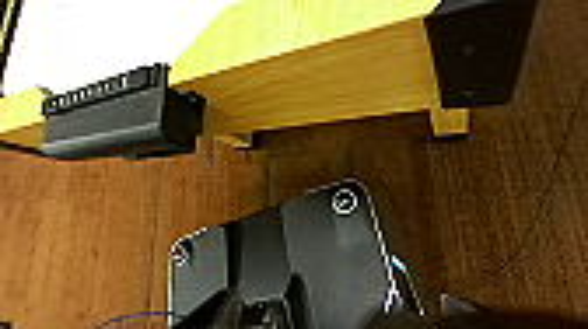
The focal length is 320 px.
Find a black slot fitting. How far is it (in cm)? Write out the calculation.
Location: (113, 110)
Edge pixels: (122, 75), (122, 152)
Size in pixels = 152 - 75 = 77 px
Physical size ~ 7.9 cm
Depth = focal length * physical size / size in pixels = 320 * 7.9 / 77 = 32.8 cm
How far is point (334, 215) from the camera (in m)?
0.72
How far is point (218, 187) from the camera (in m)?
1.26
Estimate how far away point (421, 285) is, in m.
0.85
